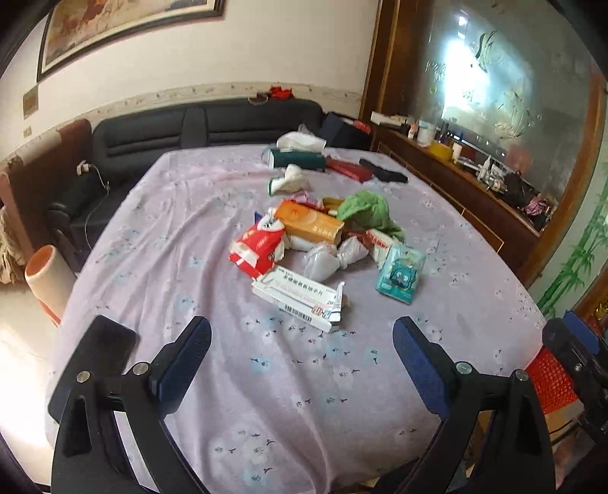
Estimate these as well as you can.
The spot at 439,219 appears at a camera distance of 529 mm.
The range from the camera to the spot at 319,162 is 597 mm.
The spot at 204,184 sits 512 mm from the camera.
